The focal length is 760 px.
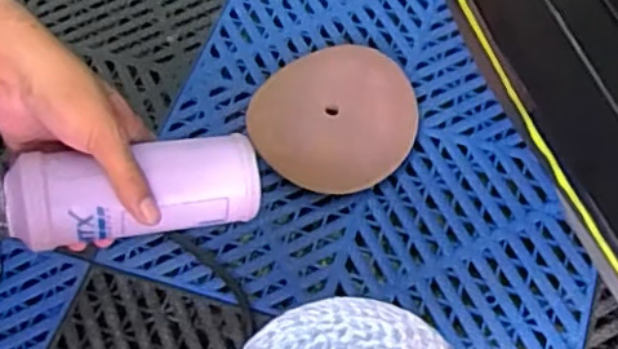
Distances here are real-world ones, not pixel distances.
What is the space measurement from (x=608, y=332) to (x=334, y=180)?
0.245m

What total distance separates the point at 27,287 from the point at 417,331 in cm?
36.6

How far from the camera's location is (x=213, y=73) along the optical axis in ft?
2.401

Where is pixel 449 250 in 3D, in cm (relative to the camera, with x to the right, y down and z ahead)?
(11.5, 6.1, 61.1)

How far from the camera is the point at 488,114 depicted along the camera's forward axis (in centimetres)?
66.7

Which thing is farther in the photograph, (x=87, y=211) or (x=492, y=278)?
(x=492, y=278)

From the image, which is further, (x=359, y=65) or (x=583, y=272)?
(x=359, y=65)

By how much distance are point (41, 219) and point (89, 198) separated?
1.28 inches

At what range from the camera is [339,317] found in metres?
0.441

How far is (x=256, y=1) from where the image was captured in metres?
0.774

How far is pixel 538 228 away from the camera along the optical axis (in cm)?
61.1

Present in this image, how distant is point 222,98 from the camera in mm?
717

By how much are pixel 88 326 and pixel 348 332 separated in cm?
27.6

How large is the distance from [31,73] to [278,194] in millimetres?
259

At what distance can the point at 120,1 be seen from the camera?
79.7 centimetres

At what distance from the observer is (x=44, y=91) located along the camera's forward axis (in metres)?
0.449

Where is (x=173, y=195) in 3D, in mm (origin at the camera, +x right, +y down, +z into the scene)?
(-84, 14, 486)

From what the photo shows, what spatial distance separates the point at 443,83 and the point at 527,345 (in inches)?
9.89

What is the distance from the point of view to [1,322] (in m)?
0.634

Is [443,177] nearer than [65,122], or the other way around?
[65,122]

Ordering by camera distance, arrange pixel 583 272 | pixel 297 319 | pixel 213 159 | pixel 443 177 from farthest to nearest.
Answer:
pixel 443 177, pixel 583 272, pixel 213 159, pixel 297 319

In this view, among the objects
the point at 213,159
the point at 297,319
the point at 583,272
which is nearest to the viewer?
the point at 297,319

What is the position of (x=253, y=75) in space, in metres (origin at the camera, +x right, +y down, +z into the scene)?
(-0.050, -0.093, 0.724)
